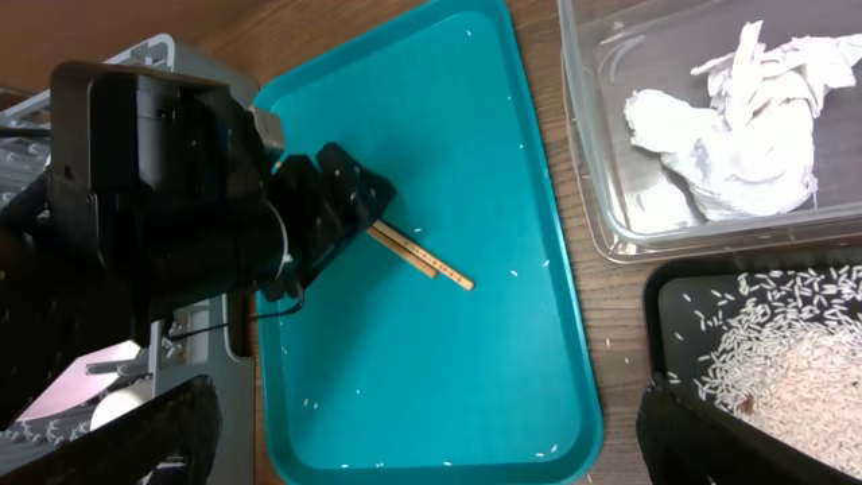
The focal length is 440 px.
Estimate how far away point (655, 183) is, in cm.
30.6
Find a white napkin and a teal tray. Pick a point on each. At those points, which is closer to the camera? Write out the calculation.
White napkin: pixel (737, 143), depth ≈ 25.9 cm
Teal tray: pixel (438, 371), depth ≈ 36.0 cm
Compare the depths: 25.9 < 36.0
Closer: white napkin
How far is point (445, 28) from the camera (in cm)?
40.5
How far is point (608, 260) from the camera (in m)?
0.318
